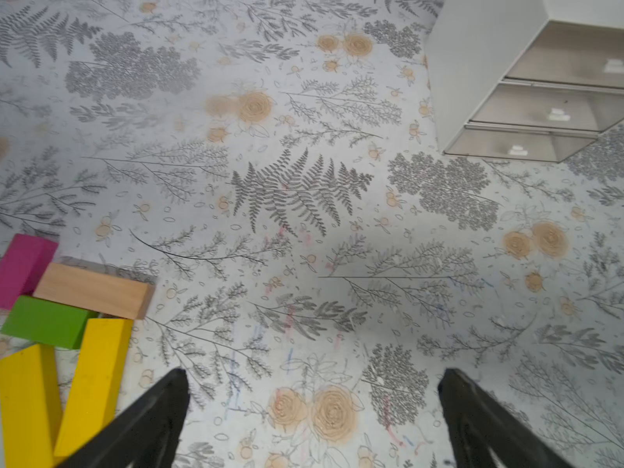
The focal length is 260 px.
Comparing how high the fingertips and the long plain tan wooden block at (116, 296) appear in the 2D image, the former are lower.
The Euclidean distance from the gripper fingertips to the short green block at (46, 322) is 262 millimeters.
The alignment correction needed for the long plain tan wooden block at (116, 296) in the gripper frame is 176 millimeters left and 62 millimeters down.
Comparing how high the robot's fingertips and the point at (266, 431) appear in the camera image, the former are higher.
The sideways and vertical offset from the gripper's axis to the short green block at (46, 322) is 229 millimeters left and 74 millimeters down.
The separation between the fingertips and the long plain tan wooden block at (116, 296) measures 222 millimeters.
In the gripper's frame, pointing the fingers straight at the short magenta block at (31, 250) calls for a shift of 259 millimeters left and 31 millimeters down.
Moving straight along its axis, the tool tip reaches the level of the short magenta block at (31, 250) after 142 millimeters.
